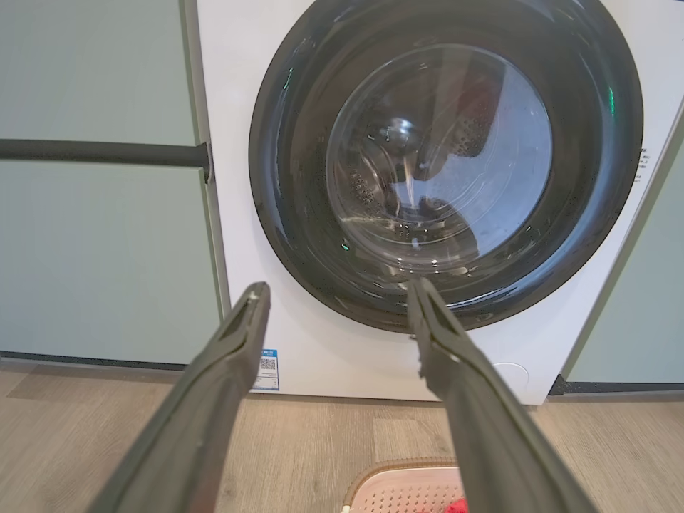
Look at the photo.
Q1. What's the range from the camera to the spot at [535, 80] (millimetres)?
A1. About 406 mm

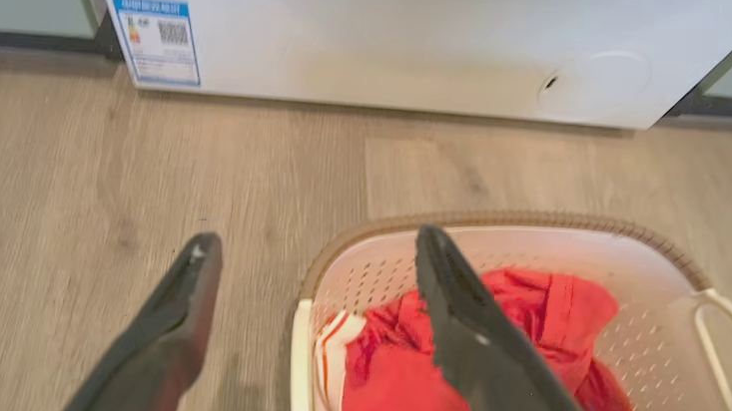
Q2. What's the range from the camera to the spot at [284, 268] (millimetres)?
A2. About 475 mm

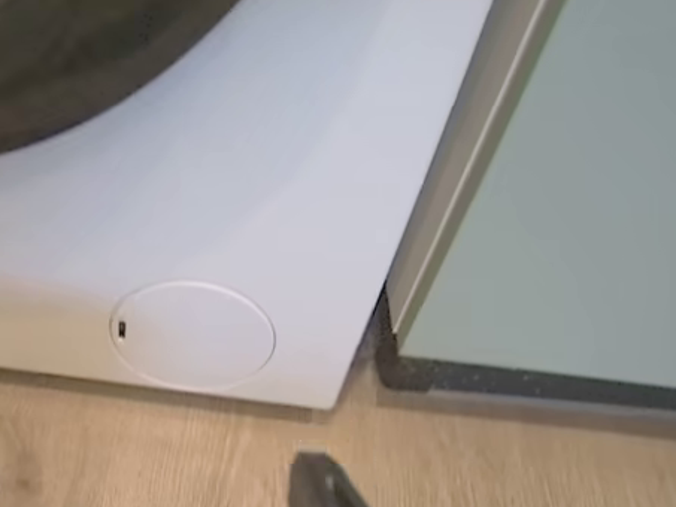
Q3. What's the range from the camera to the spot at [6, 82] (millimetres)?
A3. About 315 mm

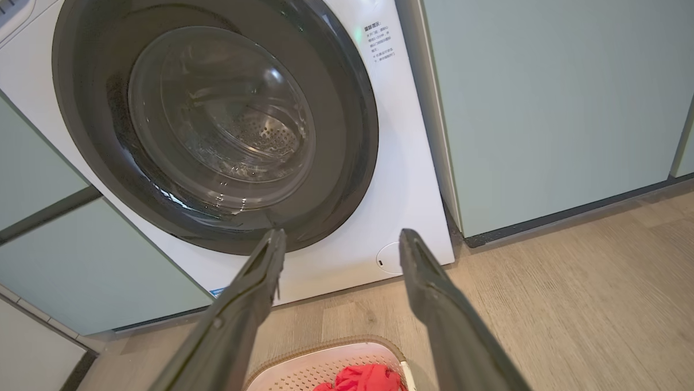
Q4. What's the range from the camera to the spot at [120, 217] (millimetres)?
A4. About 577 mm

